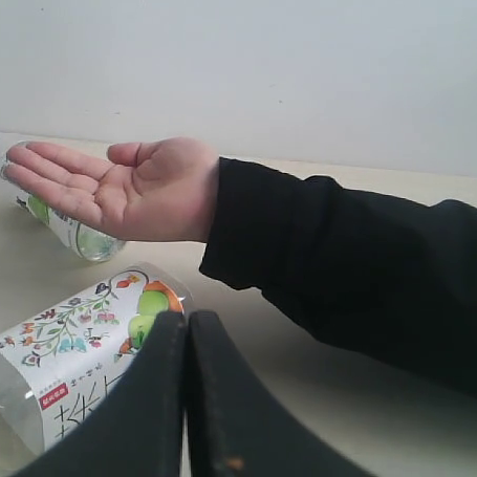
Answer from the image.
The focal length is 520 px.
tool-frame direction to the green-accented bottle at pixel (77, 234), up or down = Down.
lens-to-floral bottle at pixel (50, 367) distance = 25 cm.
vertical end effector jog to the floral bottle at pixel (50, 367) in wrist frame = Down: 9 cm.
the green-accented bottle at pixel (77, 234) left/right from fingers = Left: 8 cm.
